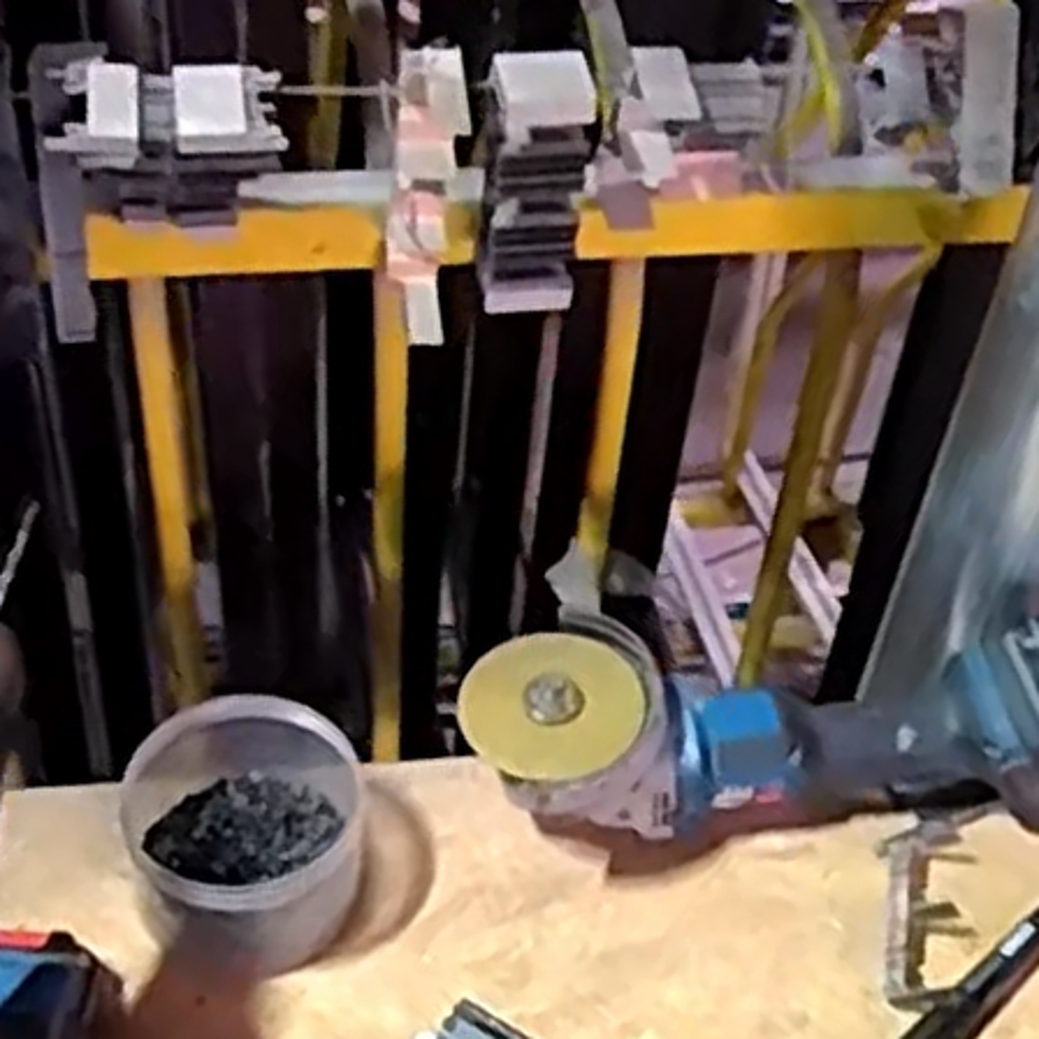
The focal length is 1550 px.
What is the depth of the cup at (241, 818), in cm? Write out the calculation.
Edges: (258, 695), (258, 976)
Real size: about 13.9 cm
Apparent size = 976 - 695 = 281 px
Distance from the camera = focal length * real size / apparent size = 1550 * 13.9 / 281 = 76.7 cm
